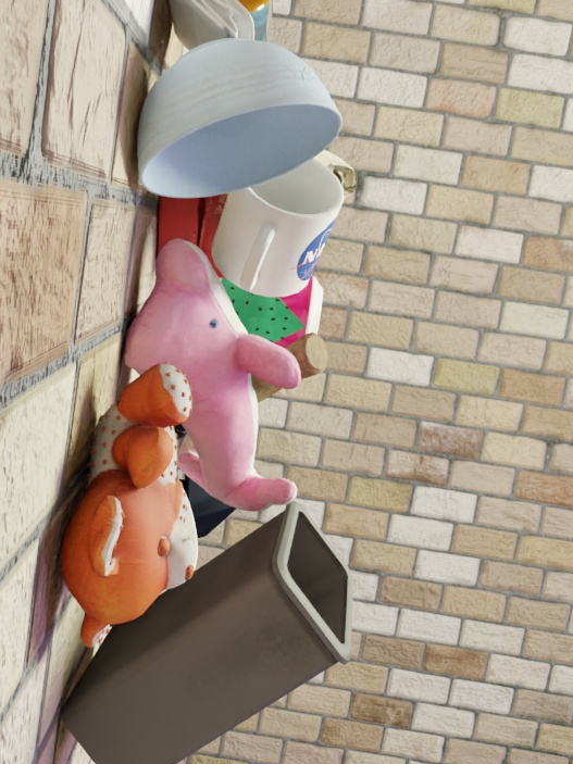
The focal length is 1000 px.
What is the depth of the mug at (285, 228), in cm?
83.6
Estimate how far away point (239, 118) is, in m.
0.684
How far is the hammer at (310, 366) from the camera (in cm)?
97.6
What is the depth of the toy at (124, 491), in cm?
69.8
